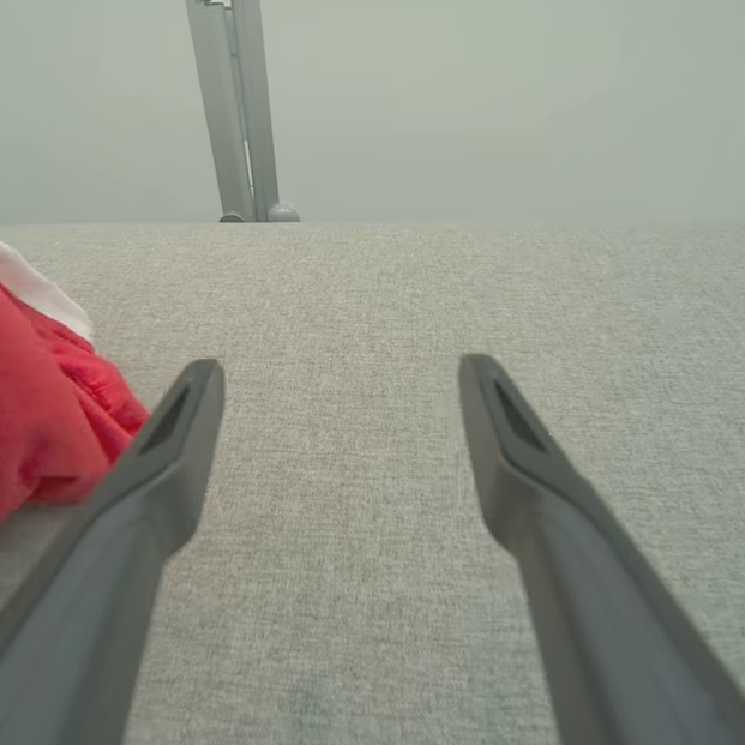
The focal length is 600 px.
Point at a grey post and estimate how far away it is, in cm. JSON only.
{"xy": [228, 54], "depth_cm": 63.4}
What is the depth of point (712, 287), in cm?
31.3
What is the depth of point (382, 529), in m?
0.20
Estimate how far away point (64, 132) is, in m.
0.69
